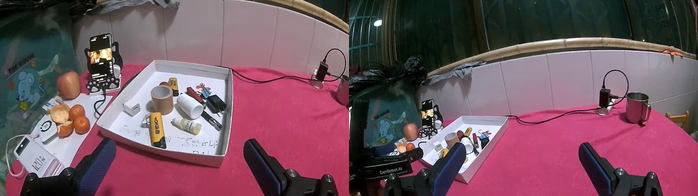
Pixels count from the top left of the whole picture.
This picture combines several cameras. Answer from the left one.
Checking the red tabletop at pixel x=281, y=134 against the apple at pixel x=69, y=84, the one with less depth is the red tabletop.
The span of the tape roll at pixel x=162, y=100 from edge to edge is 1.7 in.
Judging from the image, the tape roll at pixel x=162, y=100 is about 2.7 in long.
A gripper closing on the white bottle at pixel x=190, y=105 needs an opening of about 1.5 in.
Seen from the camera, of the dropper bottle at pixel x=186, y=126 and the phone at pixel x=101, y=58 the further one is the phone.
